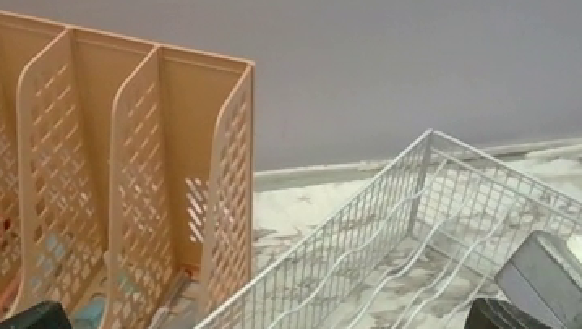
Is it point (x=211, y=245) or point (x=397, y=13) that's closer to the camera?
point (x=211, y=245)
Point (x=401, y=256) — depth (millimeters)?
787
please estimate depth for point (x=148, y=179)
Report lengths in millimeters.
616
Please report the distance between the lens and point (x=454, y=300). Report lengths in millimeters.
741
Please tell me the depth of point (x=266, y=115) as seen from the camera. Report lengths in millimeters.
849
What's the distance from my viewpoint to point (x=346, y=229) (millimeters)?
819
